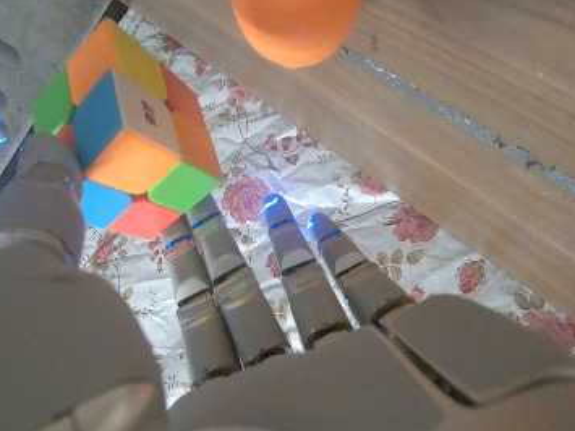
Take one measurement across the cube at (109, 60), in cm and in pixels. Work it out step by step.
Physical size ≈ 3.1 cm
Opposite edges: (66, 62), (154, 59)
Size in the image = √((154 - 66)² + (62 - 59)²) = 88 px
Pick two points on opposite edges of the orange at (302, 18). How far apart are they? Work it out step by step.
Physical size ≈ 6.8 cm
Opposite edges: (237, 18), (355, 18)
Size in the image = 355 - 237 = 118 px
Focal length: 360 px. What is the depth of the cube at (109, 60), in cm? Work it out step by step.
Distance from the camera = focal length × physical size / size in the image = 360 × 3.1 / 88 = 12.7 cm
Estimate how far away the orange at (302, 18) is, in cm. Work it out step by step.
Distance from the camera = focal length × physical size / size in the image = 360 × 6.8 / 118 = 20.7 cm
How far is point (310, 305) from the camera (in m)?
0.12
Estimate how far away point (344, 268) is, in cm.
13.2
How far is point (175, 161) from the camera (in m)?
0.13
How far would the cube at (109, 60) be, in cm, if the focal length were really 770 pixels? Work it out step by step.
Distance from the camera = focal length × physical size / size in the image = 770 × 3.1 / 88 = 27.1 cm
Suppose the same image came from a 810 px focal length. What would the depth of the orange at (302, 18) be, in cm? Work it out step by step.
Distance from the camera = focal length × physical size / size in the image = 810 × 6.8 / 118 = 46.7 cm
